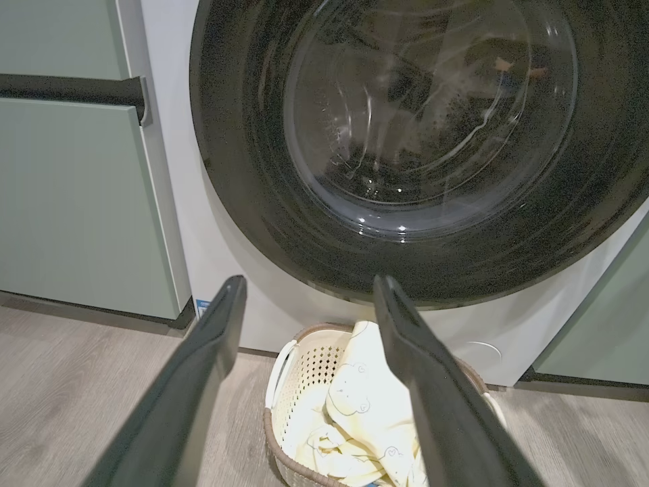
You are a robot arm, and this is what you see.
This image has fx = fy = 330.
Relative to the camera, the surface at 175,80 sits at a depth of 360 millimeters.
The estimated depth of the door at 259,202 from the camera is 406 millimeters.
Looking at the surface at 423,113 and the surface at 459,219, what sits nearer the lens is the surface at 423,113.
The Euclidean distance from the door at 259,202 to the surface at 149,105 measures 184 millimeters.
